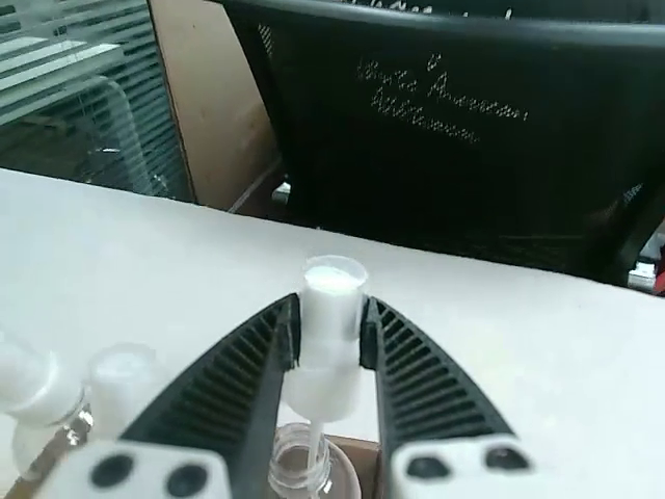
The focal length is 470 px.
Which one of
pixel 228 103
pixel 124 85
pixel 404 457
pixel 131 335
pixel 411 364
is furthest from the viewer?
pixel 228 103

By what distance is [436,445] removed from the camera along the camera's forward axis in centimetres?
8.1

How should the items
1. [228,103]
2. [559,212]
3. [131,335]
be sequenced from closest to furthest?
[131,335], [559,212], [228,103]

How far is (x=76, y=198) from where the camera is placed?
0.55 meters

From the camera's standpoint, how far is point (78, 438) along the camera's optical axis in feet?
0.56

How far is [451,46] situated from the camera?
37.8 centimetres

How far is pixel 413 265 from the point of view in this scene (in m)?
0.46

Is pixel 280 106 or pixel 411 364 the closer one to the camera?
pixel 411 364

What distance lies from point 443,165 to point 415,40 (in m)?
0.15

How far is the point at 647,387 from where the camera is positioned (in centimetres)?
34.2

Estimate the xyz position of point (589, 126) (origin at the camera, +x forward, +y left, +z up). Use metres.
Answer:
(0.410, -0.217, 0.108)

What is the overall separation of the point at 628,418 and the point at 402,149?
1.041 feet

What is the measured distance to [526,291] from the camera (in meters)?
0.42

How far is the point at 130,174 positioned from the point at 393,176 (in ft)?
2.72

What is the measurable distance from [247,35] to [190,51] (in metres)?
0.81

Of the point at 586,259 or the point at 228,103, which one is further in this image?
the point at 228,103

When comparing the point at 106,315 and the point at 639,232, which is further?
the point at 639,232

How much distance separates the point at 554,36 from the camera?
1.117ft

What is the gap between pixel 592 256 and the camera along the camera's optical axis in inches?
22.45

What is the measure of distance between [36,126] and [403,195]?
747 millimetres

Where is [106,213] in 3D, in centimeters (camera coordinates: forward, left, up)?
(52.2, 26.0, 4.0)

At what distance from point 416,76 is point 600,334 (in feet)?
0.88

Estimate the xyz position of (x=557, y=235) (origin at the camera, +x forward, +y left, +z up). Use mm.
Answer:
(547, -251, 17)
